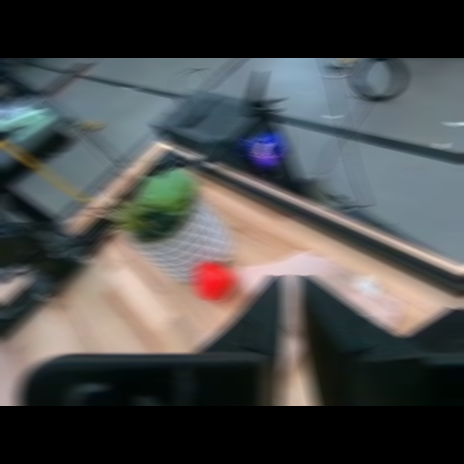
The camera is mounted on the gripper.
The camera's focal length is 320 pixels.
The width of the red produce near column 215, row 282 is 61 mm.
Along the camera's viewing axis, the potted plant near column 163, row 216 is 454 mm out.
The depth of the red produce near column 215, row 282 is 486 mm.
